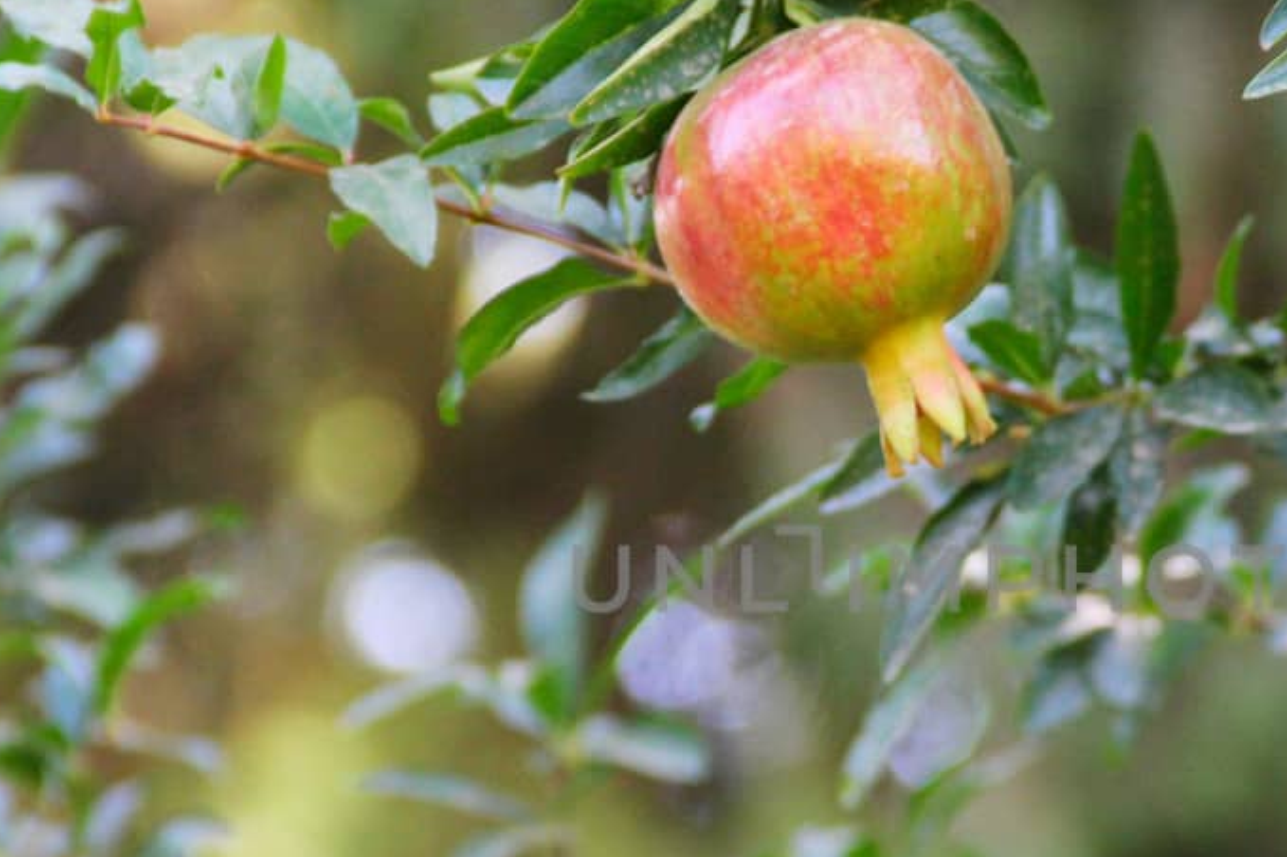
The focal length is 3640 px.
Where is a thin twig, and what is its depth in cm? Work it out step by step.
Pixel: (440, 200)
Endpoints: (101, 109), (671, 277)
Size in pixels = sqrt((671 - 101)^2 + (277 - 109)^2) = 594 px
Physical size: about 13.8 cm
Distance from the camera = focal length * physical size / size in pixels = 3640 * 13.8 / 594 = 84.6 cm
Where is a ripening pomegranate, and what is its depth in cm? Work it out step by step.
Pixel: (844, 217)
Endpoints: (766, 44), (944, 444)
Size in pixels = sqrt((944 - 766)^2 + (444 - 44)^2) = 438 px
Physical size: about 9.0 cm
Distance from the camera = focal length * physical size / size in pixels = 3640 * 9.0 / 438 = 74.8 cm
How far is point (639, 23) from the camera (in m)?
0.766
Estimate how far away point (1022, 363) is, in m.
0.894
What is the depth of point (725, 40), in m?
0.769
